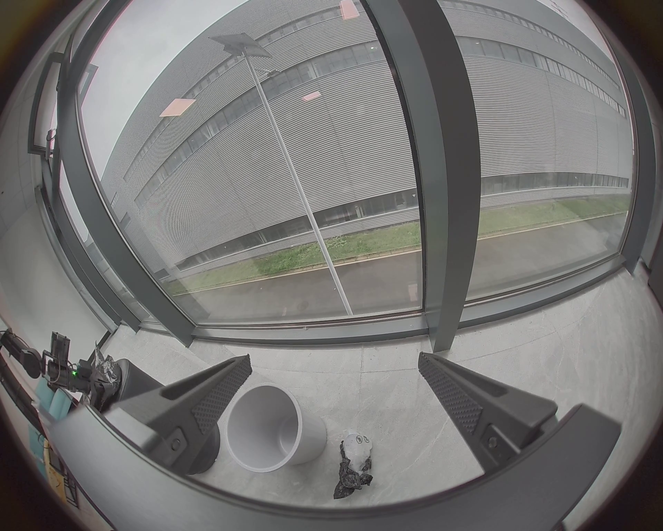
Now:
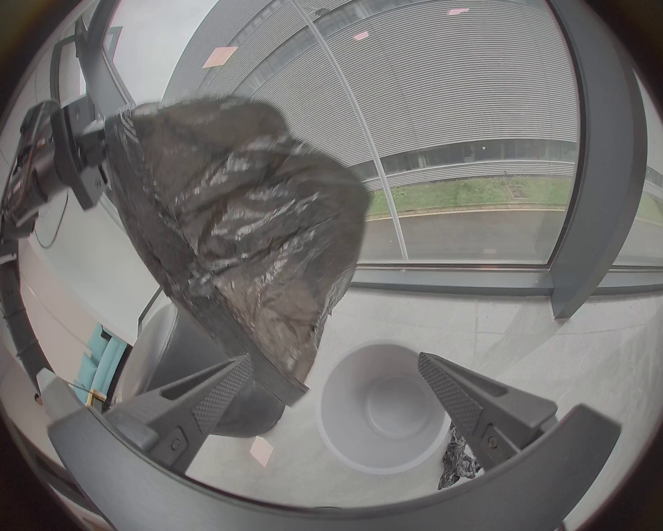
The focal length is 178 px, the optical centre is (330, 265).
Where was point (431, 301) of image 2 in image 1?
[327, 351]
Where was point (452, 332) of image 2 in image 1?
[341, 374]
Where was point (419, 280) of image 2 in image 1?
[315, 335]
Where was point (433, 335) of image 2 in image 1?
[327, 378]
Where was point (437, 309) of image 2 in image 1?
[331, 357]
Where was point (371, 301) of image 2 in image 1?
[282, 355]
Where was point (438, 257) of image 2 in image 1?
[330, 316]
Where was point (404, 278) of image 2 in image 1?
[304, 334]
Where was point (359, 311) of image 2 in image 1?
[273, 364]
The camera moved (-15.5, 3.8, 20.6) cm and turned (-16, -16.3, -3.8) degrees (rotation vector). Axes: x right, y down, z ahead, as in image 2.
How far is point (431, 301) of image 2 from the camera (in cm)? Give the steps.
Match in image 1: (327, 351)
Lens distortion: too large to triangulate
Depth ≈ 52.8 cm
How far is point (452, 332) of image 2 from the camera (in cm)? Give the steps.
Match in image 1: (341, 374)
Lens distortion: too large to triangulate
Depth ≈ 43.8 cm
